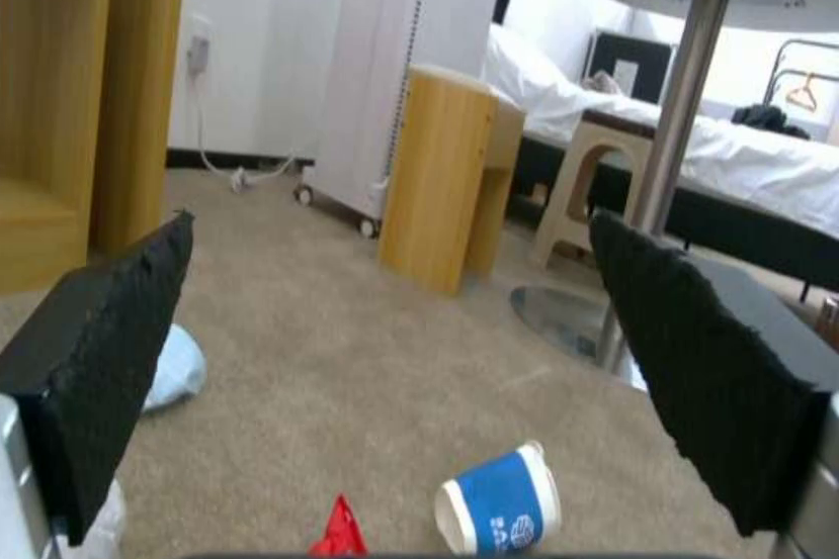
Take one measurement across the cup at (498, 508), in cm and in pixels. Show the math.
Physical size ≈ 13.4 cm
Edges: (441, 535), (555, 483)
Size in the image = √((555 - 441)² + (535 - 483)²) = 125 px
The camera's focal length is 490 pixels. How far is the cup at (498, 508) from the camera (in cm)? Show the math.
Distance = focal length × physical size / size in the image = 490 × 13.4 / 125 = 52.5 cm
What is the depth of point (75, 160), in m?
0.778
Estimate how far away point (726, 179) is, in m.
2.102
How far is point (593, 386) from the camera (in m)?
1.035
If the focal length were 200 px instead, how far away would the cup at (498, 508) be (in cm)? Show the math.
Distance = focal length × physical size / size in the image = 200 × 13.4 / 125 = 21.4 cm
